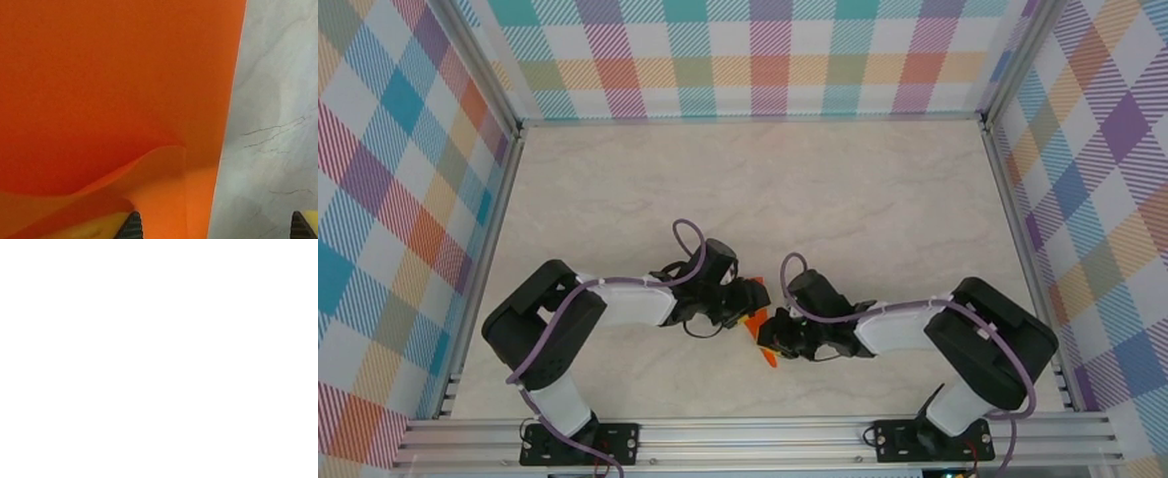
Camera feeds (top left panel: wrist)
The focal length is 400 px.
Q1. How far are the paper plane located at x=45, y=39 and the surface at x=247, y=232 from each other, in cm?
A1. 9.6

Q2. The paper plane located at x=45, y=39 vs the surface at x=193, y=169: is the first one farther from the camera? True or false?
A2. false

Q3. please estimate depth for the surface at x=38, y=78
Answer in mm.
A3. 70

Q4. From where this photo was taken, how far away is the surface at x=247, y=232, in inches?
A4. 5.3

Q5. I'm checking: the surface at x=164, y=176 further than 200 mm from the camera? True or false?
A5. false

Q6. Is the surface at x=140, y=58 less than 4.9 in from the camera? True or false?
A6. true

